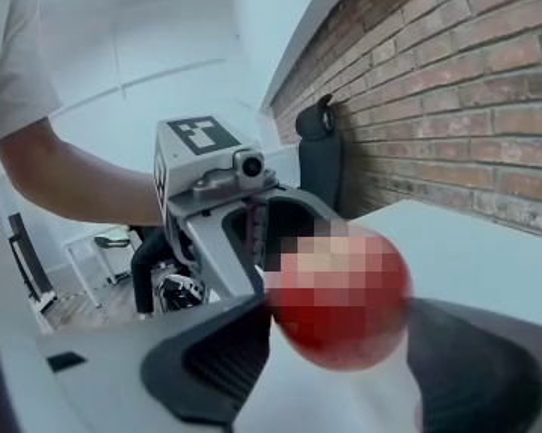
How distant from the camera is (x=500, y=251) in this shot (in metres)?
0.267

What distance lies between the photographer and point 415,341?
0.250 feet

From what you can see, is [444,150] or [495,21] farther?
[444,150]

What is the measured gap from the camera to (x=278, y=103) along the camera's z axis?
1984 millimetres

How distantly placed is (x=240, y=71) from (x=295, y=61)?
1565mm

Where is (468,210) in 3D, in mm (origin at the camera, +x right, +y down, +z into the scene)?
(446, -3, 394)

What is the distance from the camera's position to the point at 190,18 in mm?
2119

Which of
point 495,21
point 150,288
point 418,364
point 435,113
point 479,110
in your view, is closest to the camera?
point 418,364

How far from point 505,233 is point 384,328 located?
1.439ft

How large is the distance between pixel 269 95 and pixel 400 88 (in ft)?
5.043

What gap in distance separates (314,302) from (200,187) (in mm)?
120

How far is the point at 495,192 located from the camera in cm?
30.7

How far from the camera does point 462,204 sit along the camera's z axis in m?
0.407

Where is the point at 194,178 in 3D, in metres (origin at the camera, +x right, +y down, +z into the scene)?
(-0.060, -0.028, 0.181)

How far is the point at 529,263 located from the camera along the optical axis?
209 millimetres

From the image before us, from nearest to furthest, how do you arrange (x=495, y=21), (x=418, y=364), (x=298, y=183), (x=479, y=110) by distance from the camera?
(x=418, y=364), (x=495, y=21), (x=479, y=110), (x=298, y=183)

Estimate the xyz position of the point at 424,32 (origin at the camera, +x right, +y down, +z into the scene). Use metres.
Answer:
(0.314, -0.414, 0.330)

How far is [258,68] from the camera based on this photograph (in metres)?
1.618

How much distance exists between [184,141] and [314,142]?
0.884 metres

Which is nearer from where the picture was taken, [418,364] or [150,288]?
[418,364]

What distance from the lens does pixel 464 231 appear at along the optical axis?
14.30 inches

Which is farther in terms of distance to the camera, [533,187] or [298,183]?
[298,183]

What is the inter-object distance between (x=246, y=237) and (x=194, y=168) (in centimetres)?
7.2
